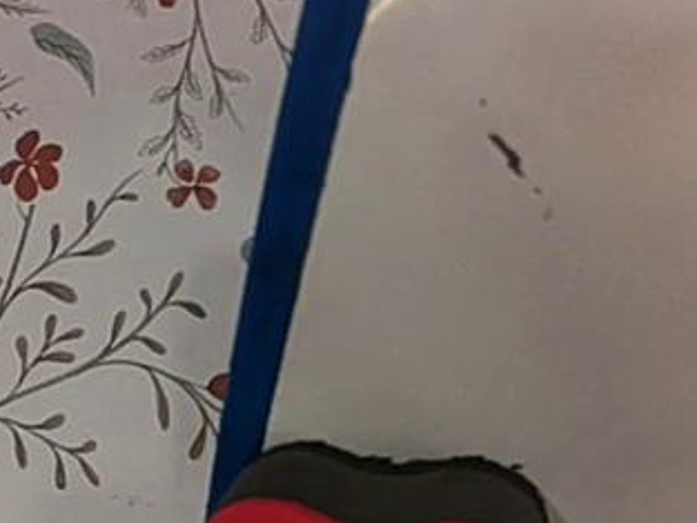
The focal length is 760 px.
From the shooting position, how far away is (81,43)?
0.677ft

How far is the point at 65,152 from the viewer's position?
19.6 centimetres

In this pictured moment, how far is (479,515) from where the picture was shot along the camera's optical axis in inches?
2.83

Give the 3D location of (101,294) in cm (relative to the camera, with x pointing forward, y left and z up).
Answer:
(18.6, 6.3, -0.8)

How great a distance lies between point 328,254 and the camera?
0.08 meters

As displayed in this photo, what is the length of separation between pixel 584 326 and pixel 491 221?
15mm

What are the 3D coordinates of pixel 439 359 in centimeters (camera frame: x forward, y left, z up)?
(7.9, -1.0, -1.0)

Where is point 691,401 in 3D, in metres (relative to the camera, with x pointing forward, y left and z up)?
(0.076, -0.037, -0.015)

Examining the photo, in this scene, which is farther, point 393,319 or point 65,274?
point 65,274

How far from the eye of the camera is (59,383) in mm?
179

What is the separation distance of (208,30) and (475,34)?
0.16 metres

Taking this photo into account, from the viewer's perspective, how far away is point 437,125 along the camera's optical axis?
68mm

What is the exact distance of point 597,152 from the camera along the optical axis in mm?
66

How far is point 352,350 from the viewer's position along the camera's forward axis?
8.1cm

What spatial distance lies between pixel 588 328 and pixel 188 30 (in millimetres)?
170

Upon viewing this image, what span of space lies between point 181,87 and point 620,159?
161 mm

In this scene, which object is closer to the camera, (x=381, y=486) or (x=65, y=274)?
(x=381, y=486)

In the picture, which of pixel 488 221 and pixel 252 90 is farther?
pixel 252 90

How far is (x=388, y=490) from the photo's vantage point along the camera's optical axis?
80 millimetres

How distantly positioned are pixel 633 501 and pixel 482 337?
0.099 ft
